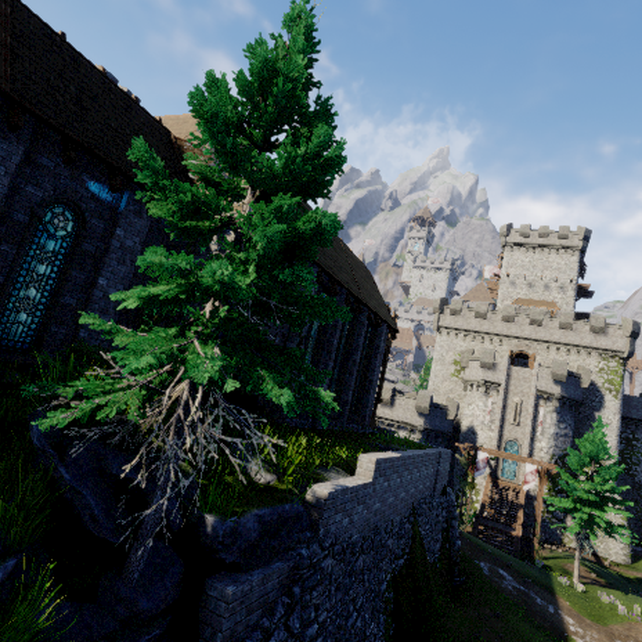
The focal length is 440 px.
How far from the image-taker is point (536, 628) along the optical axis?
848 inches

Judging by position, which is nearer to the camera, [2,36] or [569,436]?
[2,36]

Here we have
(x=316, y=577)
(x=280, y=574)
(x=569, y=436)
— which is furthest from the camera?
(x=569, y=436)

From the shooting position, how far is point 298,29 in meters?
7.92

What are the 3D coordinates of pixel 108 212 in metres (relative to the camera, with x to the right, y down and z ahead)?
(-5.93, -3.08, 12.60)

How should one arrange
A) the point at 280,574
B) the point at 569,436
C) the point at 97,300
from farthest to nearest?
the point at 569,436, the point at 97,300, the point at 280,574

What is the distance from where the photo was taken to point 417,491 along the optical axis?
17.9 meters

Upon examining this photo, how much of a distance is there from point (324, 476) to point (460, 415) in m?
42.2

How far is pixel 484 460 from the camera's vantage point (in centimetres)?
3619

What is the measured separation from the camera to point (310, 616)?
899 centimetres

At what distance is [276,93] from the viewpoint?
675 centimetres

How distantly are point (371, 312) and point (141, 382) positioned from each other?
1763 cm

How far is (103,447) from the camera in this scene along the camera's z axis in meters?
6.87

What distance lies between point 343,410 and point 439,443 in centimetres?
2781

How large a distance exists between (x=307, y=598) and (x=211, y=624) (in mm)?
2563

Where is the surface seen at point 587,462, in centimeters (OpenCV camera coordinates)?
(1938, 1022, 3177)

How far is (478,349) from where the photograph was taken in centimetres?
5128

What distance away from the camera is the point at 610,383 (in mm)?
44929

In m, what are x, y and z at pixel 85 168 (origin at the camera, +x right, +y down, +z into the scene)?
(-6.18, -4.06, 11.80)

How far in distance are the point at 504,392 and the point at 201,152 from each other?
3982 centimetres

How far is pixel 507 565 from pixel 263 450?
931 inches

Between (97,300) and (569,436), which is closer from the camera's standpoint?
(97,300)
